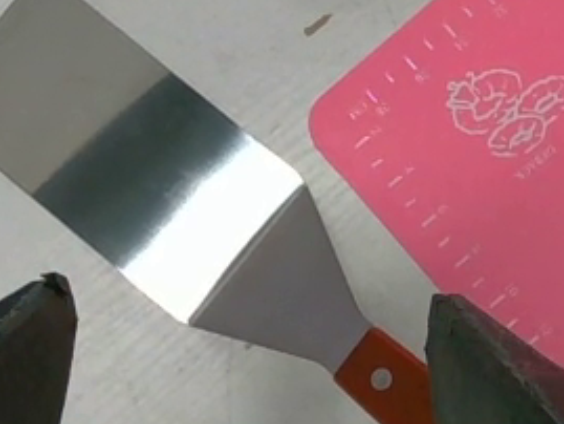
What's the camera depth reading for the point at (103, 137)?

13.6 inches.

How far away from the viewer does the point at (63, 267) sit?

13.6 inches.

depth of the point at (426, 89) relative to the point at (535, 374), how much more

Approximately 9.4 inches.

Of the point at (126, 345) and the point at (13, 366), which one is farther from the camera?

That's the point at (126, 345).

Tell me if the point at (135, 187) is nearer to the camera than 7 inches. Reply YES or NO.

NO.

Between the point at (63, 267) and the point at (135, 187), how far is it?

That's roughly 1.6 inches.

